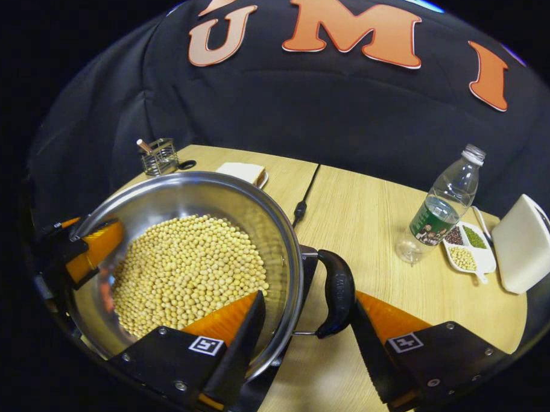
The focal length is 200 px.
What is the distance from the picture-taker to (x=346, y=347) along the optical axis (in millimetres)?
164

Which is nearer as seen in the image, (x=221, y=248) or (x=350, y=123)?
(x=221, y=248)

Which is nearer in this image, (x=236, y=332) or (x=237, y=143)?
(x=236, y=332)

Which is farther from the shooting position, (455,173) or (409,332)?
(455,173)

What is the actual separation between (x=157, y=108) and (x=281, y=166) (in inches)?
20.99

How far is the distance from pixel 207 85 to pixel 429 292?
2.525 feet

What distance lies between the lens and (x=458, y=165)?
0.488 feet

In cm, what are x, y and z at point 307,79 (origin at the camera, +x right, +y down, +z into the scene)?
(6.6, -35.5, 37.3)

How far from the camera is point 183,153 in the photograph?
58.0 centimetres

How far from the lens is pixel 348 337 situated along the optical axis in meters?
0.175

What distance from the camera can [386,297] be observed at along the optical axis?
8.26 inches

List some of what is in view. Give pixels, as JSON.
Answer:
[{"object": "clear water bottle", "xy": [445, 208]}, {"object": "white box", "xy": [527, 244]}, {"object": "black cable", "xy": [302, 205]}]

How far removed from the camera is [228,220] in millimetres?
245

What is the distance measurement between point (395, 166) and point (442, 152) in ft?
0.505

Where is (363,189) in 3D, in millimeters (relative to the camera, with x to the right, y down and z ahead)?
(206, -46, 415)

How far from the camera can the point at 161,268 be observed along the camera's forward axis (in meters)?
0.194

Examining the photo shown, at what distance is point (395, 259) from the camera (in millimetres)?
258

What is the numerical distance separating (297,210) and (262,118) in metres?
0.345
